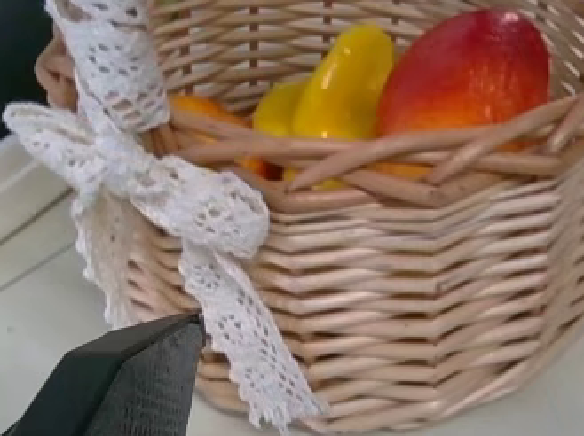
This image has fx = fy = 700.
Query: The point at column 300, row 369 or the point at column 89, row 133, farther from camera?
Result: The point at column 300, row 369 is the farther one.
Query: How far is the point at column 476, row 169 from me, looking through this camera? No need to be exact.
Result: It's 17 centimetres away.
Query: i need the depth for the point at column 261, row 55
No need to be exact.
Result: Estimated at 33 centimetres.
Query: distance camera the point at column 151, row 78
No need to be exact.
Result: About 17 centimetres.
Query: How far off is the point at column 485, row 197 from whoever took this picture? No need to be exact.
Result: It's 17 centimetres away.
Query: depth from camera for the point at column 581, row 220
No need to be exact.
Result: It's about 20 centimetres away.
